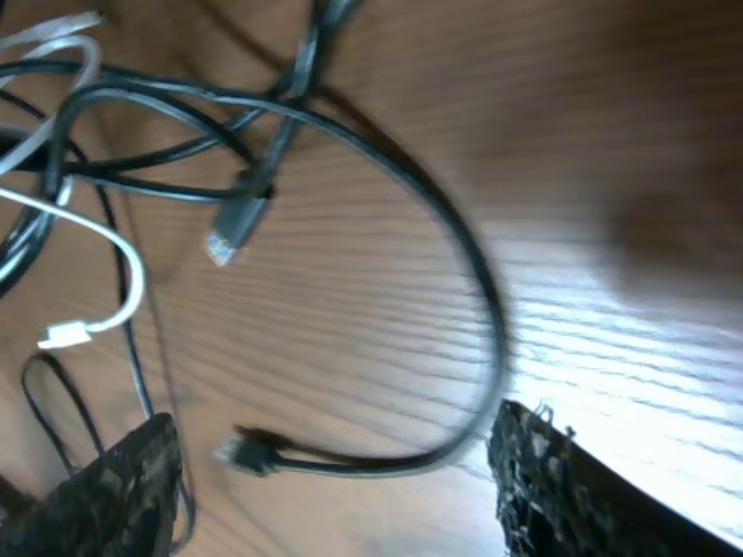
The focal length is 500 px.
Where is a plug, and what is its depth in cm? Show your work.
Position in the image: (243, 209)
Opposite edges: (218, 211), (255, 231)
Size in pixels = √((255 - 218)² + (231 - 211)²) = 42 px
Physical size ≈ 1.6 cm
Depth = focal length × physical size / size in pixels = 500 × 1.6 / 42 = 19.0 cm
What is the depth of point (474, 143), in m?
0.125
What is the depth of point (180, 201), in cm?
20.8
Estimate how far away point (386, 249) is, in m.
0.150
